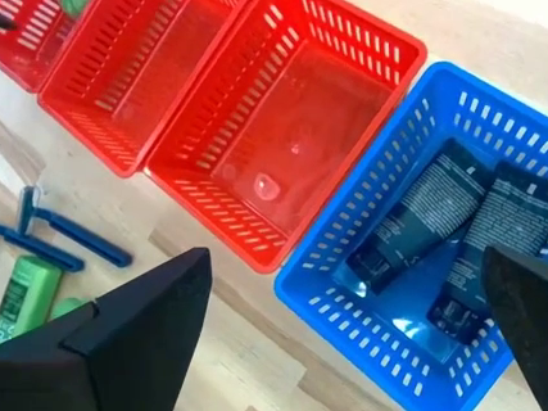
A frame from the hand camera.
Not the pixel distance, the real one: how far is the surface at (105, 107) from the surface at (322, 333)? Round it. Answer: Around 0.24 metres
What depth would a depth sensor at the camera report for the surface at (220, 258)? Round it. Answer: Around 0.31 metres
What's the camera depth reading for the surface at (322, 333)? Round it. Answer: Around 0.22 metres
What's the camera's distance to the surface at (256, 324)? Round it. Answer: Around 0.29 metres
